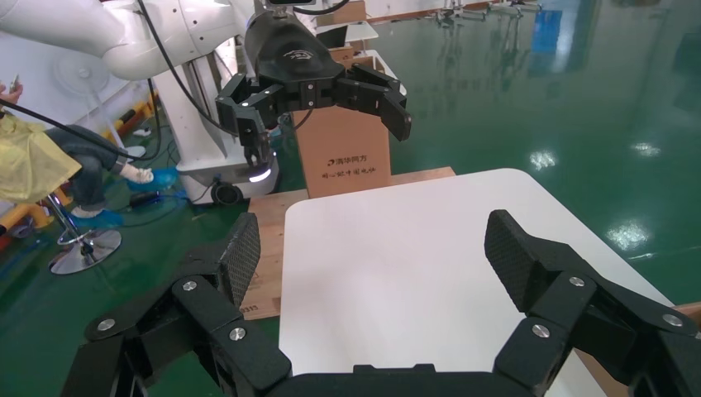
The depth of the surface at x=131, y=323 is 3.4in.
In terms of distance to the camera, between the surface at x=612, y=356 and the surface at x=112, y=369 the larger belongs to the surface at x=612, y=356.
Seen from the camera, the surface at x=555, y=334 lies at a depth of 3.1in.
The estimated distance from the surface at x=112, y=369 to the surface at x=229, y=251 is 1.9in.
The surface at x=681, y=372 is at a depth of 3.0in.
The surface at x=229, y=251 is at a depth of 4.6in.
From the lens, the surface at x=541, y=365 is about 2.8in away.
